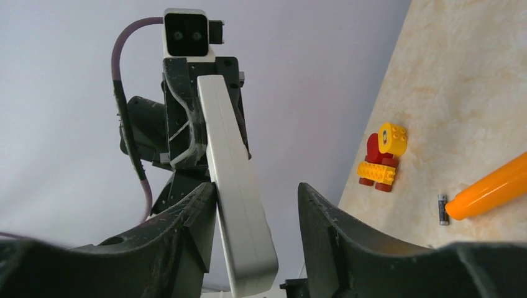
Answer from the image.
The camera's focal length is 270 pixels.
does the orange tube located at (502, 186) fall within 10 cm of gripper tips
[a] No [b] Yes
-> a
